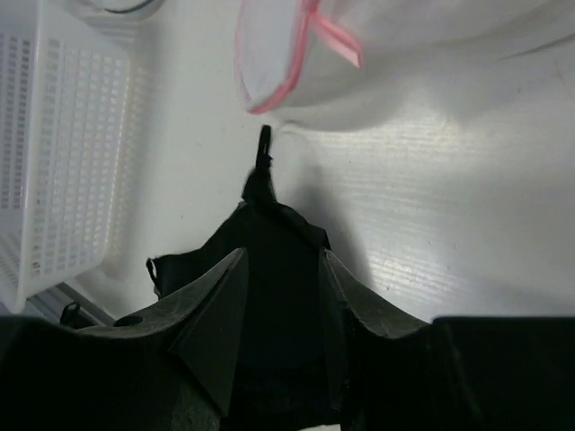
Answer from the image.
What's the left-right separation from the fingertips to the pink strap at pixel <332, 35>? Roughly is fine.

right: 3cm

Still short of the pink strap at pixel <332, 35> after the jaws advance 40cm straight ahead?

no

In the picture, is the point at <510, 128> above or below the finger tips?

above

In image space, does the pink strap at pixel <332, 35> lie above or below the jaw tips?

above

